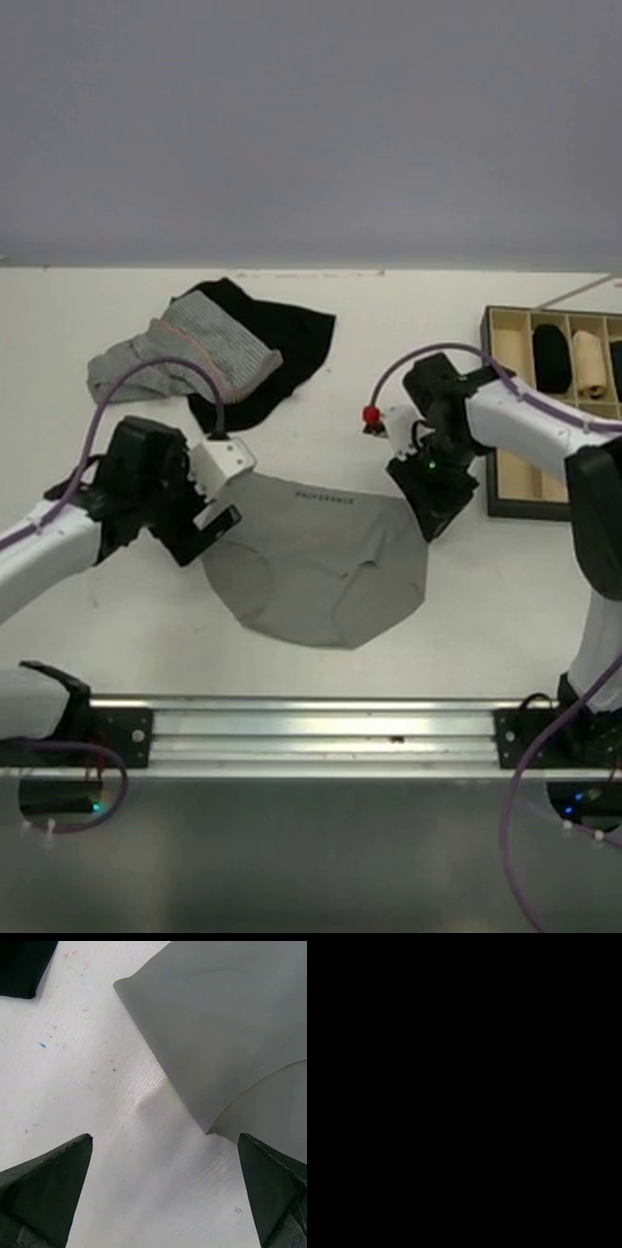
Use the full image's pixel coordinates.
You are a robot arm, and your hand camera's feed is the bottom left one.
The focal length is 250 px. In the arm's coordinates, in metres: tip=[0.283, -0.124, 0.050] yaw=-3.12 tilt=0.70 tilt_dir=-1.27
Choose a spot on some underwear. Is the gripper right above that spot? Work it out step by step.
Underwear: pixel (258, 1037)
Where the gripper would land: (180, 1120)
Gap right in the image ≈ 0.053 m
Gap up in the image ≈ 0.061 m
Image right, in the arm's axes = (cos(yaw), sin(yaw)) = (cos(-3.12), sin(-3.12)) = (-1.000, -0.022)
Image up, in the arm's axes = (-sin(yaw), cos(yaw)) = (0.022, -1.000)
Move = gap right × image right + gap up × image up = 0.053 × (-1.000, -0.022) + 0.061 × (0.022, -1.000) = (-0.052, -0.062) m
Target = tip + move = (0.283, -0.124) + (-0.052, -0.062) = (0.231, -0.186) m
Length of the move = √((-0.052)² + (-0.062)²) = 0.081 m
Lined up (within 0.02 m)? 0.081 ≥ 0.02, so no
